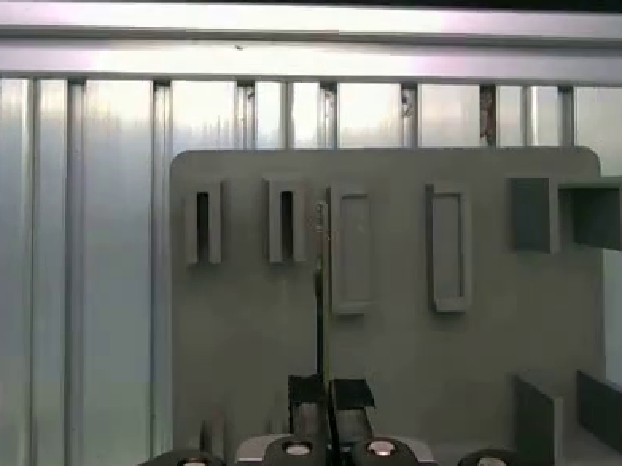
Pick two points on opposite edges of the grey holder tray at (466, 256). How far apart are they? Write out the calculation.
Real size ≈ 20.6 cm
Edges: (172, 315), (601, 311)
Size in pixels = √((601 − 172)² + (315 − 311)²) = 429 px
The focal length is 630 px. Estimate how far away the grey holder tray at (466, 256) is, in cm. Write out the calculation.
Depth = focal length × real size / size in pixels = 630 × 20.6 / 429 = 30.3 cm
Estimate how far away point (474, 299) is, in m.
0.298
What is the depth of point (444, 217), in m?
0.290
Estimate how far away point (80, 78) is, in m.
0.299
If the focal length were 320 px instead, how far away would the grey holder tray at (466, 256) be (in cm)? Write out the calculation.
Depth = focal length × real size / size in pixels = 320 × 20.6 / 429 = 15.4 cm
